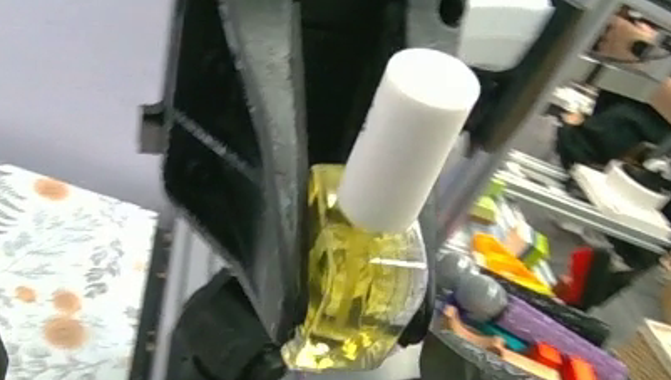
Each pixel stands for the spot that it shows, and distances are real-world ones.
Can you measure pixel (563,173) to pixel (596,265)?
About 51.9 cm, straight-line.
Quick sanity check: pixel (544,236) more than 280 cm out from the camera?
no
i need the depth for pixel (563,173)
Around 154.7 cm.
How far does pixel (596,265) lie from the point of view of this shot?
The camera is 105.5 cm from pixel (596,265).
